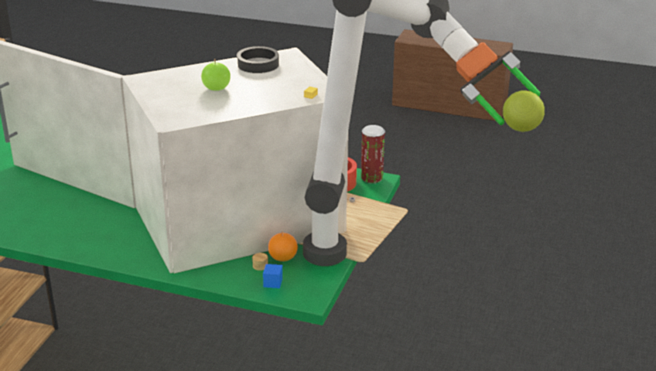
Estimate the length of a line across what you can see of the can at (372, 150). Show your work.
Real size: about 14.1 cm
Endpoints: (372, 125), (372, 183)
Size in pixels = 183 - 125 = 58 px
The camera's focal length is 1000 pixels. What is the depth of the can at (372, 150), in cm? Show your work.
Distance from the camera = focal length * real size / size in pixels = 1000 * 14.1 / 58 = 243.1 cm
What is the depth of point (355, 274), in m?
3.660
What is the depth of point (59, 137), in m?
2.300
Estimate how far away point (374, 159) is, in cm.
234.2
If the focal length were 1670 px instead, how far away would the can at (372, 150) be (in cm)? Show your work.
Distance from the camera = focal length * real size / size in pixels = 1670 * 14.1 / 58 = 406.0 cm
